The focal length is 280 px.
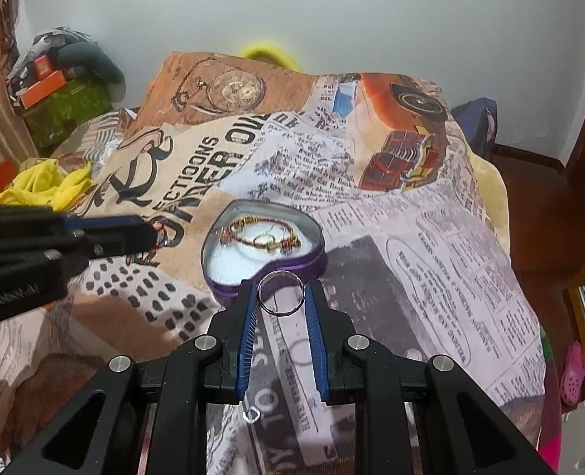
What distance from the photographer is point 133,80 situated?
1286mm

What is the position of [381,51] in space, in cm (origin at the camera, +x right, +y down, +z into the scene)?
(44.7, -88.0, 107.9)

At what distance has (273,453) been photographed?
133mm

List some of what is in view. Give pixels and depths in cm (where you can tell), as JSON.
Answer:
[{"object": "blanket", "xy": [421, 238], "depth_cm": 24.7}, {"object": "red ornament", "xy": [159, 234]}, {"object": "small silver ring", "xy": [251, 415]}, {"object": "tin", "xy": [318, 259], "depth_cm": 21.9}]

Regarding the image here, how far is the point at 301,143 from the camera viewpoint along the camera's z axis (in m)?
0.347

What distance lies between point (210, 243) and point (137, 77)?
5.368 ft

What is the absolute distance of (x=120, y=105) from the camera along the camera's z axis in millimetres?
1415

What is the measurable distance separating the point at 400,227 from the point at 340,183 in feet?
0.326

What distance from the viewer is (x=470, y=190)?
34.8 centimetres

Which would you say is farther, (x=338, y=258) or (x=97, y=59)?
(x=97, y=59)

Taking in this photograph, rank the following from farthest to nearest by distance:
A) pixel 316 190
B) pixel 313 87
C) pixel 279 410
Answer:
pixel 313 87 → pixel 316 190 → pixel 279 410

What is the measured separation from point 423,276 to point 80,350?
0.280 meters

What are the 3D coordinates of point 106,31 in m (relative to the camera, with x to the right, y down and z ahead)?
(-1.070, -1.188, 1.013)

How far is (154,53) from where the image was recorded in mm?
1158

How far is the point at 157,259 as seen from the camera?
0.795 feet

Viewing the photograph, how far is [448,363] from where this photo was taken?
67 mm

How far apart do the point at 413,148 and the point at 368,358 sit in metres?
0.400

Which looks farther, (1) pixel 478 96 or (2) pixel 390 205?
(1) pixel 478 96
